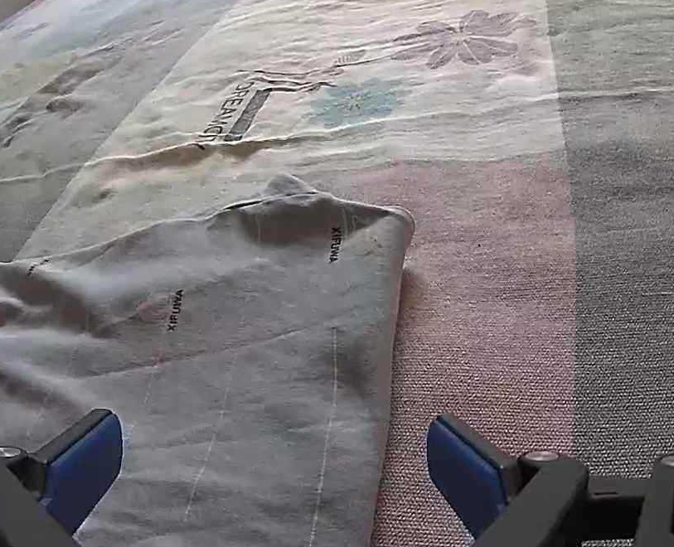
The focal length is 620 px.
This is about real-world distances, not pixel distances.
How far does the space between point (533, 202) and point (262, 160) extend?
0.17 m

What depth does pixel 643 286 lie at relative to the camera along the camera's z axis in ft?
0.74

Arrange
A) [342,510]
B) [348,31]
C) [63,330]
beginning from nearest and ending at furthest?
[342,510], [63,330], [348,31]

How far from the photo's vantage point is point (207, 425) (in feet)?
0.74

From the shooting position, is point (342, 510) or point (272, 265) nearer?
point (342, 510)

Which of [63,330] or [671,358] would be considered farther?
[63,330]

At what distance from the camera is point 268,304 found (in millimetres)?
258

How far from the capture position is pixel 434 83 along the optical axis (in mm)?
397

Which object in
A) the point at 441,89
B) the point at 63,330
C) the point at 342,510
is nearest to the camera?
the point at 342,510

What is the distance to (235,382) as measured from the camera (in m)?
0.23

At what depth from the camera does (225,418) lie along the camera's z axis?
225 millimetres

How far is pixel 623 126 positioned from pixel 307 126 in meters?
0.20

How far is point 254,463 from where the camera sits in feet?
0.68

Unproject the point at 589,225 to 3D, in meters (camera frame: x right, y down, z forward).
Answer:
(0.114, -0.022, 0.260)

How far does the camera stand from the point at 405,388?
0.22 metres

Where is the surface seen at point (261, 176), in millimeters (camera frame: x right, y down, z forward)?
(-45, -58, 367)

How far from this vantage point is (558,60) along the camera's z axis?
1.233ft

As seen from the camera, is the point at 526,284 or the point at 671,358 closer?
the point at 671,358

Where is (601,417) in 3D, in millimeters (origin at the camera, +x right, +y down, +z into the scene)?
(91, 48, 194)

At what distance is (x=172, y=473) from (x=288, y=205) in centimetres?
13.5

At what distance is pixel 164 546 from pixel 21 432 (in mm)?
93

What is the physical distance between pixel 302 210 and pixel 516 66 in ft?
0.66

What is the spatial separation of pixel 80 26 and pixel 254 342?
0.82 meters
